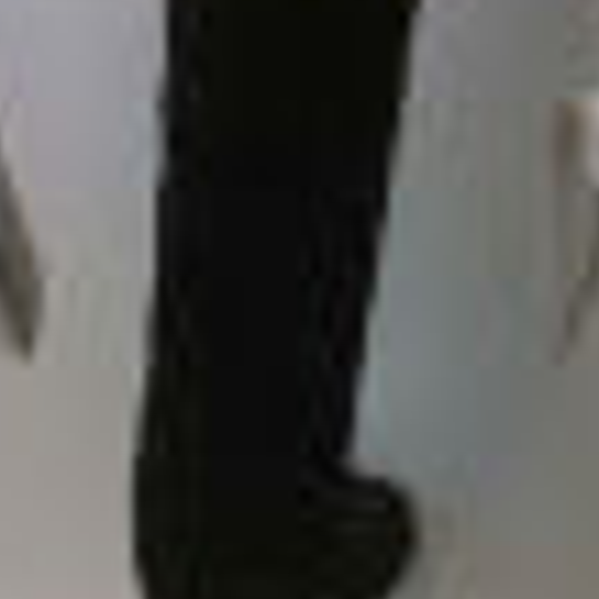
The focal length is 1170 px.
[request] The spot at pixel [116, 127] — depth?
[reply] About 32.0 cm from the camera.
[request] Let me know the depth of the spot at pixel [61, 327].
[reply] Depth: 35.4 cm.
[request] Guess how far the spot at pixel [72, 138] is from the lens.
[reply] The camera is 32.6 cm from the spot at pixel [72, 138].
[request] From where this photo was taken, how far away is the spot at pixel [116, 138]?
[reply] 32.1 cm from the camera.
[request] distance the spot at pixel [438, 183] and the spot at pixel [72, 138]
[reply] Looks like 10.8 cm.
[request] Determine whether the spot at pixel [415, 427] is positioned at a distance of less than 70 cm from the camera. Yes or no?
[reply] Yes
